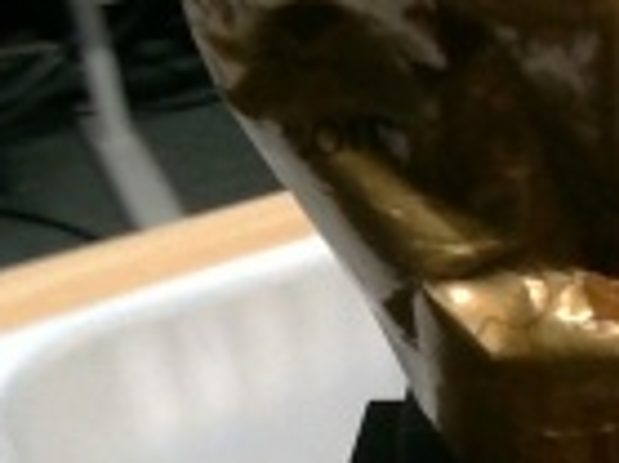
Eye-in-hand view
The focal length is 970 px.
Input: What is the direct line distance between the spot at pixel column 100, row 109 and the spot at pixel column 345, row 104, in centimeters? Number only.
Output: 167.3
Input: I need to know: is the spot at pixel column 336, row 313 nearer the camera than the spot at pixel column 153, row 153 is? Reply YES or NO.
Output: YES
Input: What's the length of the vector from the spot at pixel column 291, row 425 to the spot at pixel column 336, row 313, in centimeters? Number only.
Output: 3.5
Input: How much further from the lens than the spot at pixel column 345, row 104 is the spot at pixel column 82, row 131, in centimeters? Number only.
Output: 172.5
